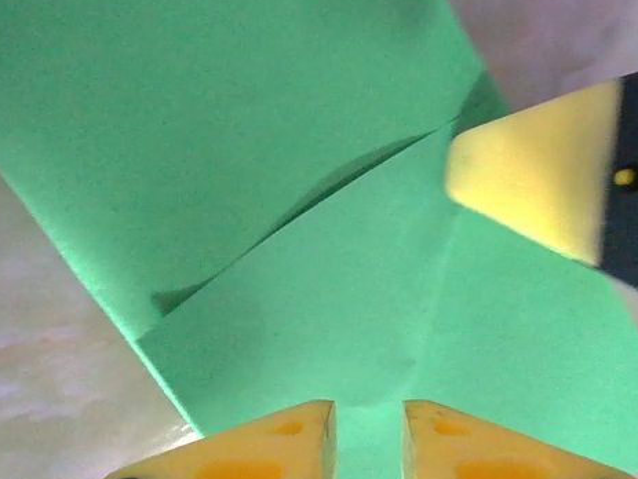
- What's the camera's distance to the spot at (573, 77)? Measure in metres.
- ~0.171 m
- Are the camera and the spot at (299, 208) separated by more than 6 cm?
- Yes
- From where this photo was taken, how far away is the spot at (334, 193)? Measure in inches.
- ~5.0 in
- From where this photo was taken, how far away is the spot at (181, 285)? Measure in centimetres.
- ~11.1 cm
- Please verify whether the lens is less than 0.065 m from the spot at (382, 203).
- No
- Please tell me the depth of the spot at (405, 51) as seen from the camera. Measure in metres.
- ~0.134 m
